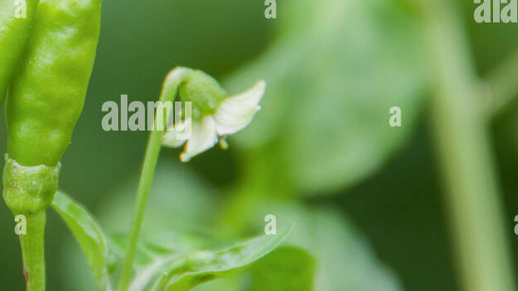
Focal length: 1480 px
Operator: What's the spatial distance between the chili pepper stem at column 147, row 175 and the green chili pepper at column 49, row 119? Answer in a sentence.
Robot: The distance of the chili pepper stem at column 147, row 175 from the green chili pepper at column 49, row 119 is about 0.014 m.
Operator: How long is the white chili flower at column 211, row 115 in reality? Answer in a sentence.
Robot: The true length of the white chili flower at column 211, row 115, not its pixel size, is 0.014 m.
